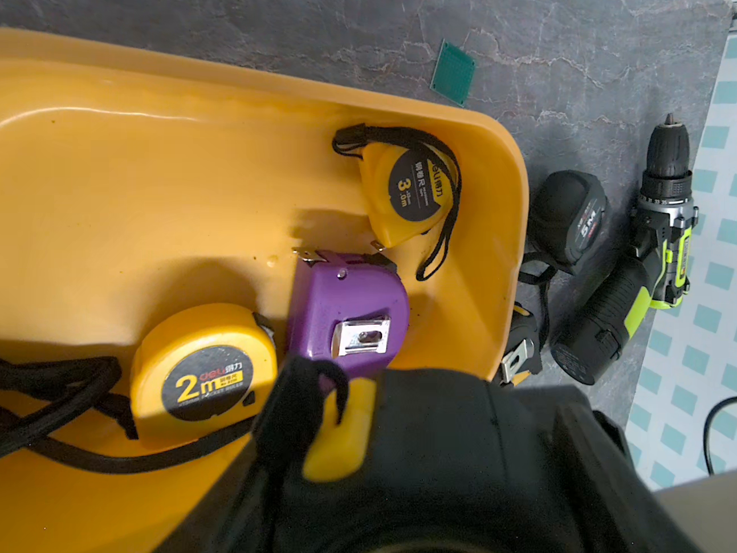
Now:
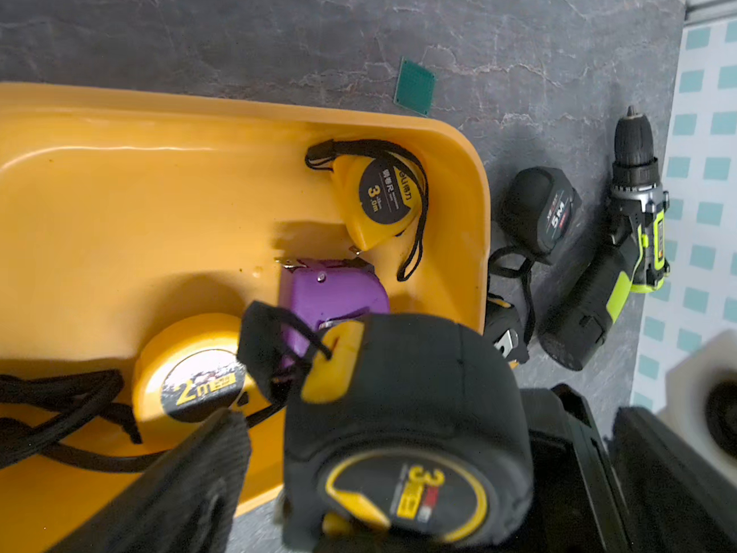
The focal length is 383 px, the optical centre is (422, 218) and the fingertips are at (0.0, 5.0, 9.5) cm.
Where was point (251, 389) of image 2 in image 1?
[259, 388]
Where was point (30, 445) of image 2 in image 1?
[16, 438]
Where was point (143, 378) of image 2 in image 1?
[144, 371]
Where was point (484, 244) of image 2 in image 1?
[517, 253]
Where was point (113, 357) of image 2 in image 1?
[111, 343]
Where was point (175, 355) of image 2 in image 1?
[180, 349]
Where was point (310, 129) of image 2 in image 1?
[342, 111]
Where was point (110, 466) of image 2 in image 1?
[103, 466]
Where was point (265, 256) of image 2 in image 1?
[282, 245]
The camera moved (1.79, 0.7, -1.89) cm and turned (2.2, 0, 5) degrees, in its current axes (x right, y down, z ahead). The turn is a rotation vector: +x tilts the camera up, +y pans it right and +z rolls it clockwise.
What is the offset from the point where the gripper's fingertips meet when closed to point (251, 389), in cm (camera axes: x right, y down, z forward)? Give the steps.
Match in image 1: (259, 388)
Lens distortion: small
With the camera's turn undone = (259, 388) rotated by (-2.2, 0, -5) degrees = (272, 420)
Parallax in y = 420 - 389 = 31 px
Pixels from centre = 420 - 218 = 202 px
Depth = (focal length * move down - pixels from centre * move ahead) / parallax = (383 * 0.7 - 202 * (-1.89)) / 31 = (268.1 - (-381.78)) / 31 = 649.88 / 31 = 21.0 cm
Right of the camera ≈ -9.4 cm
Down from the camera ≈ 8.8 cm
From the fingertips = (right, down, depth) - fingertips = (-9.4, 8.8, 21.0) - (0.0, 5.0, 9.5) = (-9.4, 3.8, 11.5) cm
Is that point where the fingertips would close? no
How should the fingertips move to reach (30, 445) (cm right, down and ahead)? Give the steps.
Match in image 1: (16, 438)
Lens distortion: small
With the camera's turn undone = (16, 438) rotated by (-2.2, 0, -5) degrees = (28, 494)
Parallax in y = 494 - 445 = 49 px
Pixels from centre = 494 - 218 = 276 px
Depth = (focal length * move down - pixels from centre * move ahead) / parallax = (383 * 0.7 - 276 * (-1.89)) / 49 = (268.1 - (-521.64)) / 49 = 789.74 / 49 = 16.1 cm
Right of the camera ≈ -16.5 cm
Down from the camera ≈ 9.0 cm
From the fingertips = (right, down, depth) - fingertips = (-16.5, 9.0, 16.1) - (0.0, 5.0, 9.5) = (-16.5, 4.0, 6.6) cm
Is that point where the fingertips would close? no
